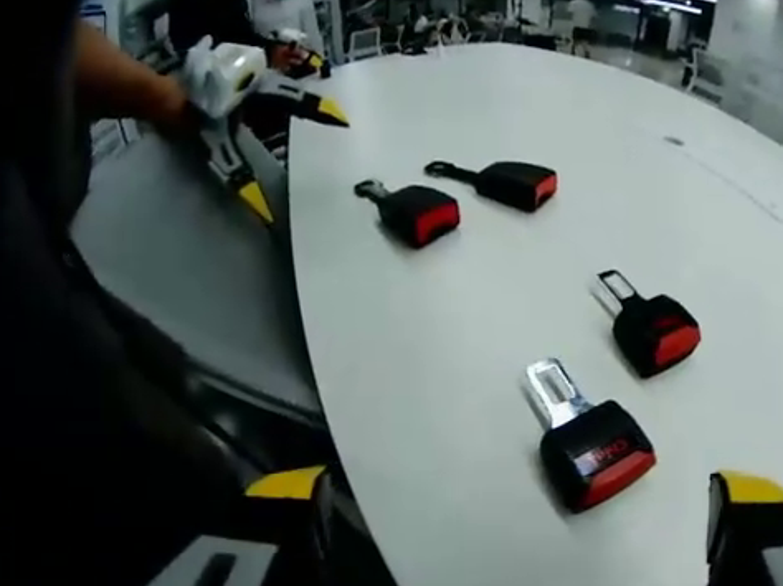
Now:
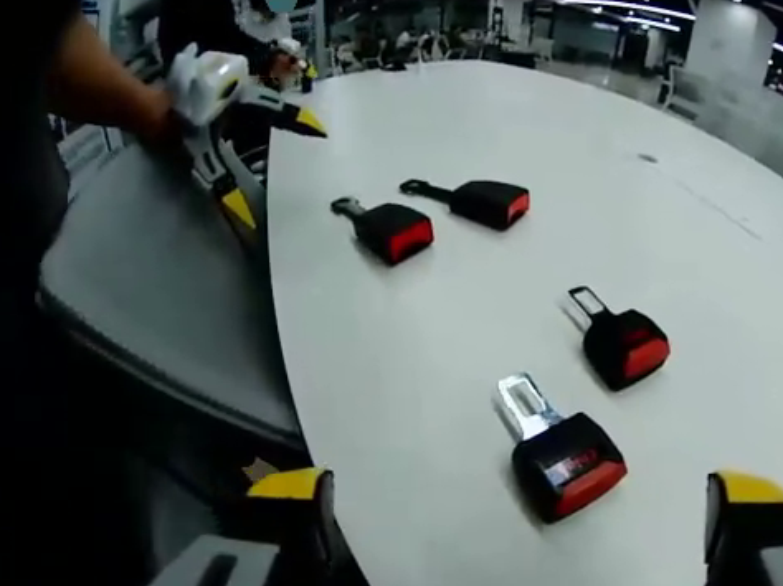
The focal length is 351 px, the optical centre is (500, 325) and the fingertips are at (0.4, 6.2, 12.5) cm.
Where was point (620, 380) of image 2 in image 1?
[650, 367]
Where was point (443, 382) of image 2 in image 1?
[471, 367]
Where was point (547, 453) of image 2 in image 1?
[576, 441]
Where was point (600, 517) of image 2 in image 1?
[628, 508]
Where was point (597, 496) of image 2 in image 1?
[625, 485]
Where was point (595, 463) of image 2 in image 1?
[624, 452]
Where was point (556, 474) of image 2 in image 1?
[584, 464]
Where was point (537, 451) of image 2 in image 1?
[566, 440]
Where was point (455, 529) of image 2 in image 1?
[480, 518]
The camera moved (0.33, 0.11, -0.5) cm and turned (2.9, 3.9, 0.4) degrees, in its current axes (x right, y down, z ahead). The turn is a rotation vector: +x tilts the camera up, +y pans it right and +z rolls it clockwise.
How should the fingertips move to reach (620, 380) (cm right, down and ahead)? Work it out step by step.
In image 1: (650, 367)
Lens distortion: small
With the camera's turn undone = (650, 367) rotated by (-2.9, -3.9, -0.4) degrees = (624, 383)
Shift in x = 624 - 620 = 4 px, too small to triangulate
Depth ≈ 21.7 cm
Right of the camera ≈ 7.8 cm
Down from the camera ≈ 3.6 cm
Offset = (right, down, depth) - fingertips = (7.8, 3.6, 21.7) - (0.4, 6.2, 12.5) = (7.4, -2.6, 9.2) cm
Between the fingers? no
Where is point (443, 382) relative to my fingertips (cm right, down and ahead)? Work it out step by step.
In image 1: (471, 367)
Lens distortion: small
With the camera's turn undone = (471, 367) rotated by (-2.9, -3.9, -0.4) degrees = (447, 386)
Shift in x = 447 - 443 = 4 px, too small to triangulate
Depth ≈ 22.1 cm
Right of the camera ≈ -3.7 cm
Down from the camera ≈ 3.7 cm
Offset = (right, down, depth) - fingertips = (-3.7, 3.7, 22.1) - (0.4, 6.2, 12.5) = (-4.1, -2.5, 9.6) cm
Between the fingers? no
